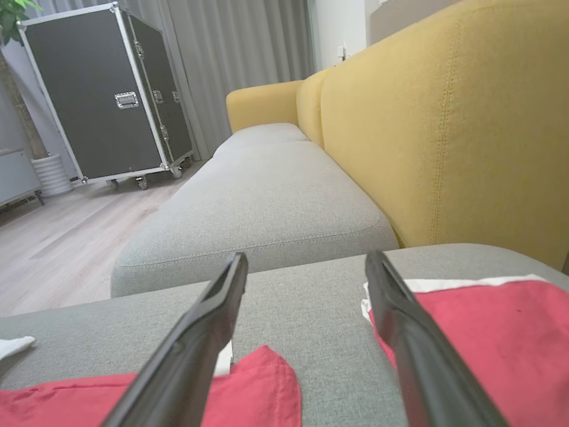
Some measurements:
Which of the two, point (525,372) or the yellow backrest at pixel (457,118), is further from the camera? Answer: yellow backrest at pixel (457,118)
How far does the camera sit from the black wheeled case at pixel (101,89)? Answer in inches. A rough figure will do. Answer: 89
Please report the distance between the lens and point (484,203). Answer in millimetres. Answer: 450
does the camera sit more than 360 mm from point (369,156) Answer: yes
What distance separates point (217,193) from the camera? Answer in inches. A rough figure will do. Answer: 29
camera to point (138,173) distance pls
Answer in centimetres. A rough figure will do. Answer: 249
